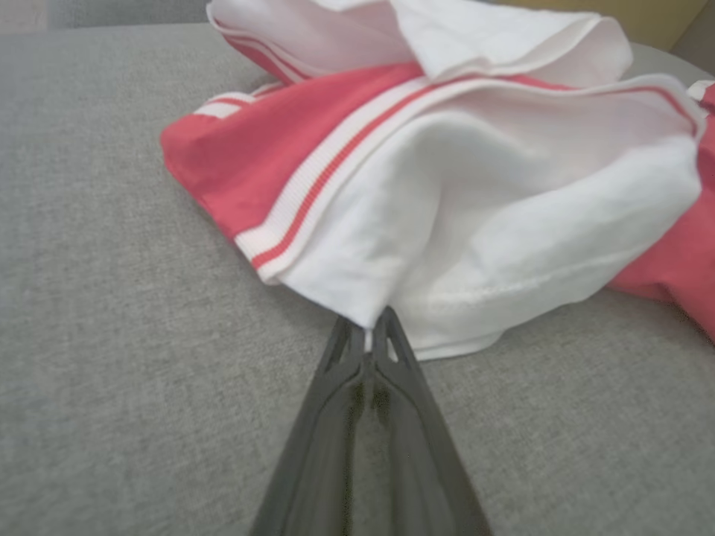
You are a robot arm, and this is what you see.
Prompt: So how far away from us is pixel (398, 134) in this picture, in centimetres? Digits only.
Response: 9.3

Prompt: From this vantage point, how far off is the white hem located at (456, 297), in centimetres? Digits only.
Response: 10.5

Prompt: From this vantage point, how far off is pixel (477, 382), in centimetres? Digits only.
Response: 11.0

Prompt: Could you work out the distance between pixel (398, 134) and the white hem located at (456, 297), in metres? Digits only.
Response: 0.048

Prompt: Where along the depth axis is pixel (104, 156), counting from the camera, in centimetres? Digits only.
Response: 13.9

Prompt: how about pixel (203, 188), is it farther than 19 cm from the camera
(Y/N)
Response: N

